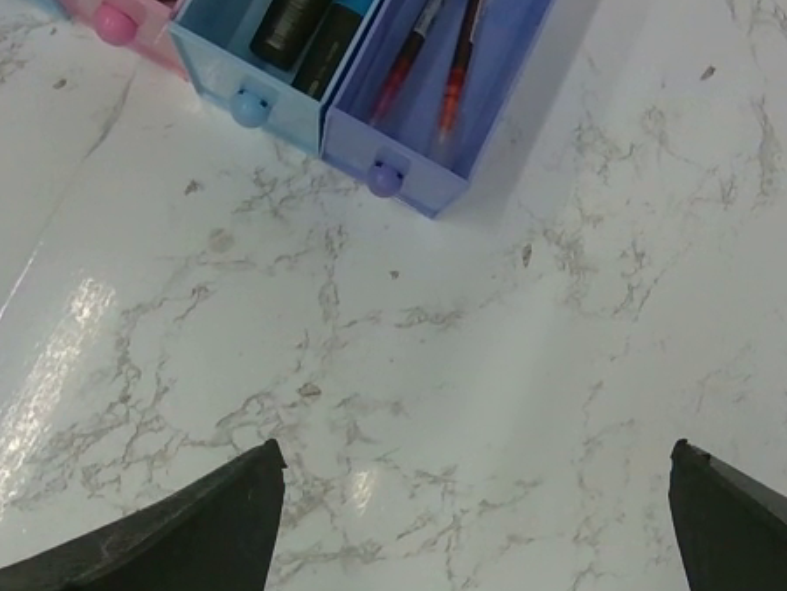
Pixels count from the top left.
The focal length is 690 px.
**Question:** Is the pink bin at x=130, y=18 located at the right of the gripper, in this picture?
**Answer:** no

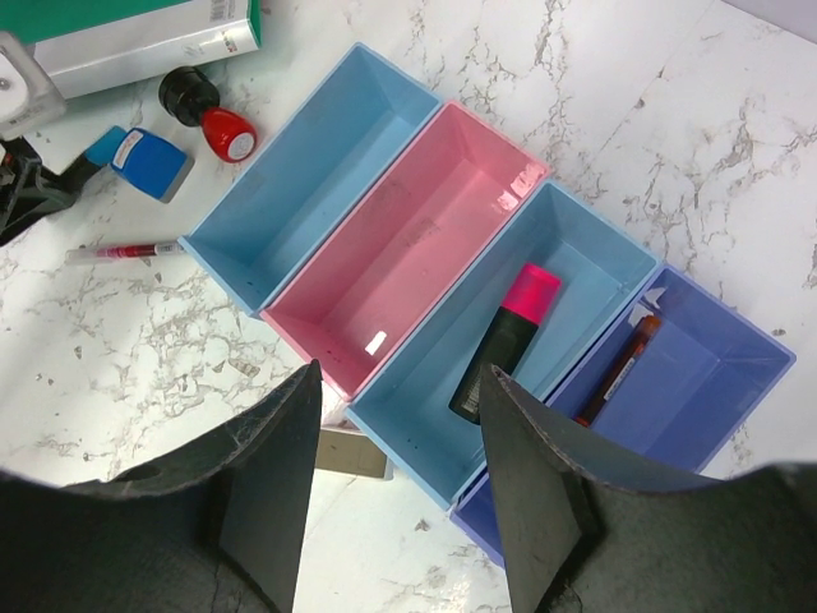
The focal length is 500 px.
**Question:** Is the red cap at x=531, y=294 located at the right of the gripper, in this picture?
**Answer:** yes

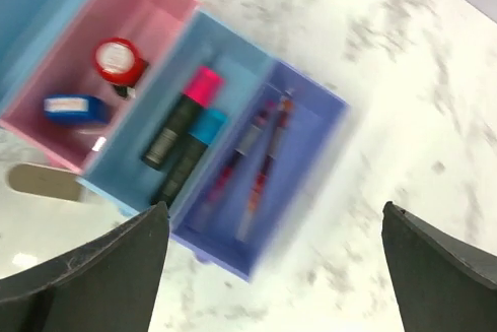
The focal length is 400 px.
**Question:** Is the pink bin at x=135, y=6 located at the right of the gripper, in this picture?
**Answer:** no

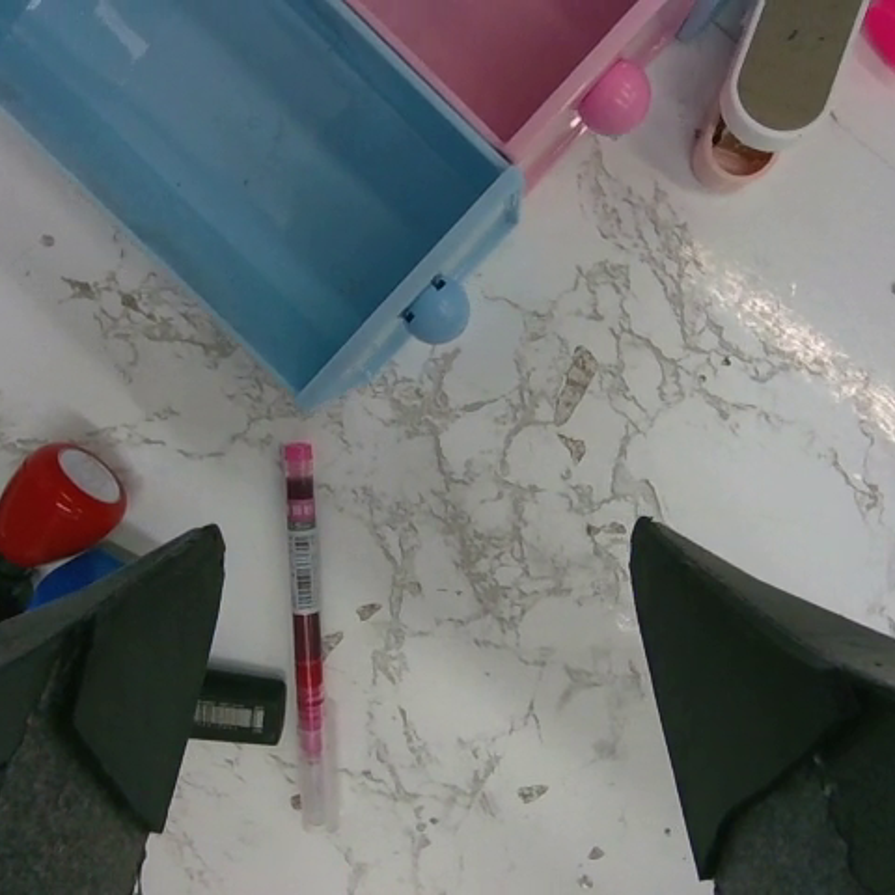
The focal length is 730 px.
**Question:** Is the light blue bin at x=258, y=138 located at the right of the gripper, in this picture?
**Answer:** no

